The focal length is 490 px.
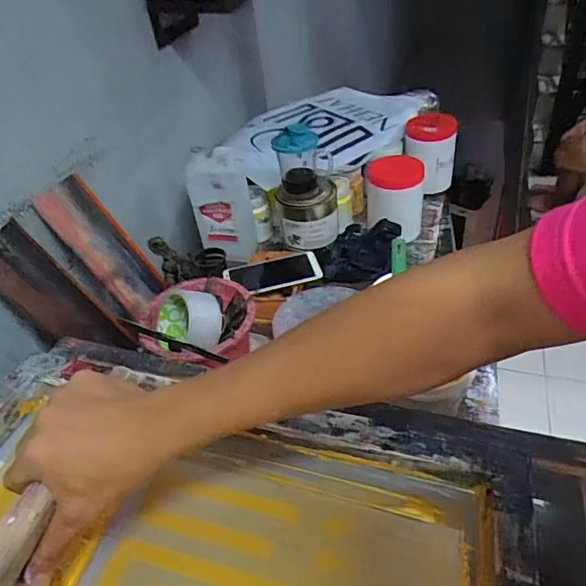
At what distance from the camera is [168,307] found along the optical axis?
26.96 inches

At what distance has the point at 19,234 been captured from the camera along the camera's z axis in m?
0.648

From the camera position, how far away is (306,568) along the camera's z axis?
383 mm

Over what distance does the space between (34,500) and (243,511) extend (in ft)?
0.551

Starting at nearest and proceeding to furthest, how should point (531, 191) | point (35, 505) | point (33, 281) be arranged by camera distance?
point (35, 505) < point (33, 281) < point (531, 191)

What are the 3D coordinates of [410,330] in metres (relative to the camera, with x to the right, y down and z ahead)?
(0.070, 0.023, 0.296)

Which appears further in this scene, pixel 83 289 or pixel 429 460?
pixel 83 289

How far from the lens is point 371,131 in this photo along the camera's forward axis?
101.4cm

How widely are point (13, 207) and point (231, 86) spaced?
684mm

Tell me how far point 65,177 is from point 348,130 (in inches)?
22.68

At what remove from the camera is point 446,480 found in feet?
1.382

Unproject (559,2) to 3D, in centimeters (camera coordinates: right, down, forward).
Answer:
(102.8, -112.0, 190.3)

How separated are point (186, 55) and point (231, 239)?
432 millimetres

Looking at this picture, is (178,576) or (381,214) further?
(381,214)

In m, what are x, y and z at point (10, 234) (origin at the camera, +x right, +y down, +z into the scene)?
(-0.363, -0.075, 0.635)

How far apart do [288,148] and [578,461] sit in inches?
22.97

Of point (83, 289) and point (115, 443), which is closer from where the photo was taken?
point (115, 443)

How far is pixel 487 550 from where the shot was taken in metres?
0.369

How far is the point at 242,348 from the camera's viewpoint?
0.628 m

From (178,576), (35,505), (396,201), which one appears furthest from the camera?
(396,201)

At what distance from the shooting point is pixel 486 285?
279 mm

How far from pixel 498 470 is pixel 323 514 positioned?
0.148 meters

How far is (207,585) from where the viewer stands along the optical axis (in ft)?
1.242
